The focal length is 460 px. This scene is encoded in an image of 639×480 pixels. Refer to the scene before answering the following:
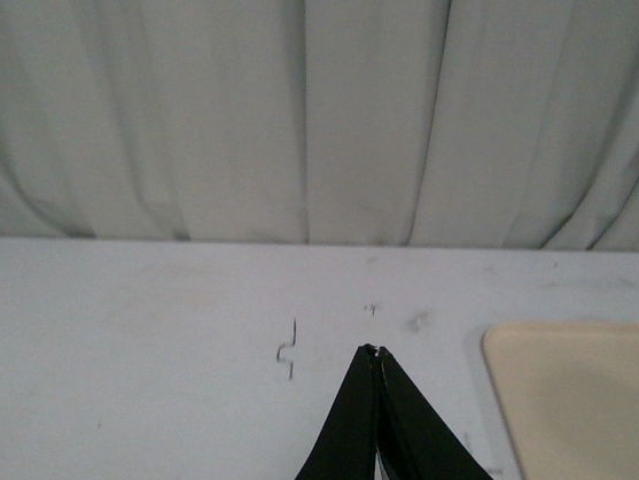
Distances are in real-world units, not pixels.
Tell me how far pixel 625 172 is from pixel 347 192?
28.1cm

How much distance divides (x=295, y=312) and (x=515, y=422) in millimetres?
215

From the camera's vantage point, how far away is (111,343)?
42.4 cm

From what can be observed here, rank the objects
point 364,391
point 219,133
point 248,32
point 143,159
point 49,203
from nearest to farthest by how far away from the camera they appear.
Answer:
point 364,391
point 248,32
point 219,133
point 143,159
point 49,203

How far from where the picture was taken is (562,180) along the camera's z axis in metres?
0.470

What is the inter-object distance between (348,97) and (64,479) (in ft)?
1.226

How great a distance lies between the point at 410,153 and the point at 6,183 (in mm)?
443

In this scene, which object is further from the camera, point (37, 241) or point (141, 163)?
point (37, 241)

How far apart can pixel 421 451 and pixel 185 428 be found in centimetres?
32.5

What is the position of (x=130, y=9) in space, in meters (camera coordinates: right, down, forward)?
(-0.160, -0.195, 0.388)

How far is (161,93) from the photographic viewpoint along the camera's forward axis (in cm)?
42.1

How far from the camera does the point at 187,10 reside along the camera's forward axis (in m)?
0.377

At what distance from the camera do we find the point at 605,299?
1.531 ft

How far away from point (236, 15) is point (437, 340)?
0.333 m

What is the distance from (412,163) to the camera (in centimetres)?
46.0

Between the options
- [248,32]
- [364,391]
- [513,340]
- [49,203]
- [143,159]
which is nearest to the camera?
[364,391]

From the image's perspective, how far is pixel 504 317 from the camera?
0.444 meters

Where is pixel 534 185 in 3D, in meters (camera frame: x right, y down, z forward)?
(0.223, -0.057, 0.474)

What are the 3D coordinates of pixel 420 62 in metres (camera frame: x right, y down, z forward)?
(0.087, -0.153, 0.396)

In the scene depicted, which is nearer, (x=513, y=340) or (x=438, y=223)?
(x=513, y=340)

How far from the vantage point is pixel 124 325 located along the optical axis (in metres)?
0.443

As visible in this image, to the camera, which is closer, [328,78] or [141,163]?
[328,78]

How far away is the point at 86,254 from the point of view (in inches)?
21.31
